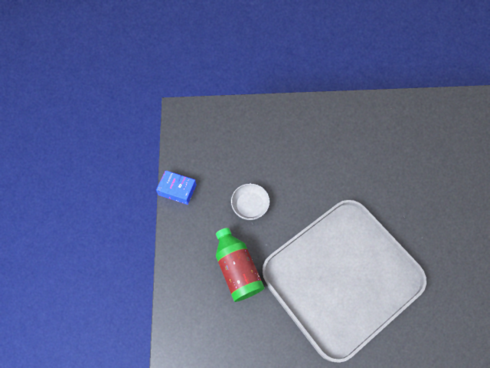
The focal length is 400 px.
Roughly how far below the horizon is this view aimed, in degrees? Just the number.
66
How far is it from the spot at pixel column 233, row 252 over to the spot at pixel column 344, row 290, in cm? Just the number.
24.7
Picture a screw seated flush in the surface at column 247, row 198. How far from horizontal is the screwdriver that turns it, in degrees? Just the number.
90
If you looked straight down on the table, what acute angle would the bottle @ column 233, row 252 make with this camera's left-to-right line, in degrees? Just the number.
67
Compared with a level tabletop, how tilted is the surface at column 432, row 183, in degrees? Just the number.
0
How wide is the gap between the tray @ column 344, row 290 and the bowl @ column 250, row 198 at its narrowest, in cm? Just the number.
7.8
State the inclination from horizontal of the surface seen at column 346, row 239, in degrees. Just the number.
0
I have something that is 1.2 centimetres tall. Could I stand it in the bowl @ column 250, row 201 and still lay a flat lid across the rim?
Yes.
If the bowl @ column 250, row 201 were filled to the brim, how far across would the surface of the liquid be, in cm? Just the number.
8.2
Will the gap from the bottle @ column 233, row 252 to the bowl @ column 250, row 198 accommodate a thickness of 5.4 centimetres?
No.
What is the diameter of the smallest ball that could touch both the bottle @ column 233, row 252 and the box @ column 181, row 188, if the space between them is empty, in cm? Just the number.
10.4
